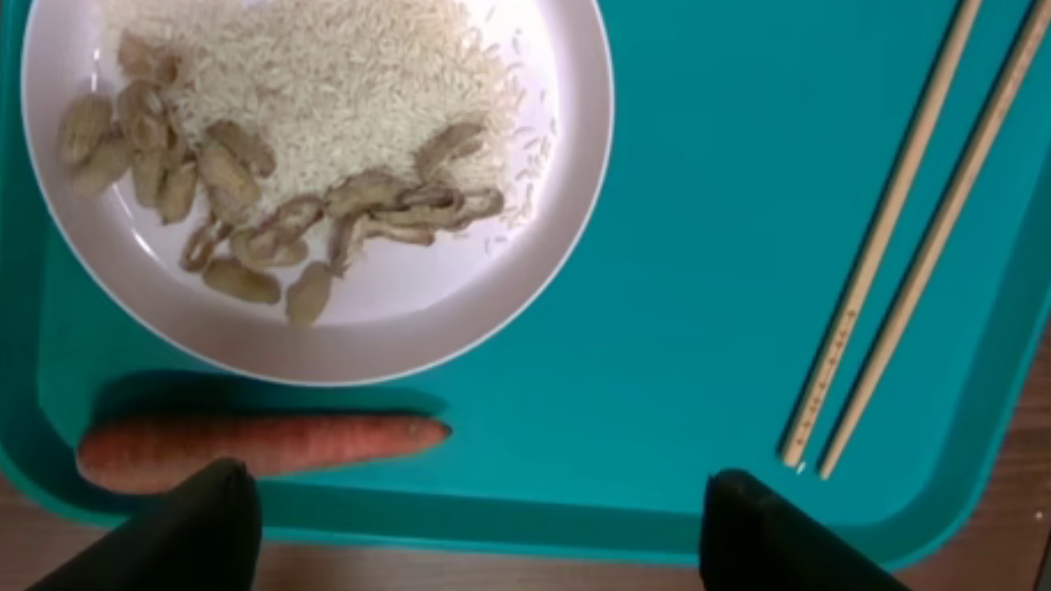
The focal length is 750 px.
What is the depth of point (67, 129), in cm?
23.1
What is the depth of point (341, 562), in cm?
30.5
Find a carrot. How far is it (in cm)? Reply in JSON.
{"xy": [141, 451], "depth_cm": 25.4}
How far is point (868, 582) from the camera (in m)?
0.064
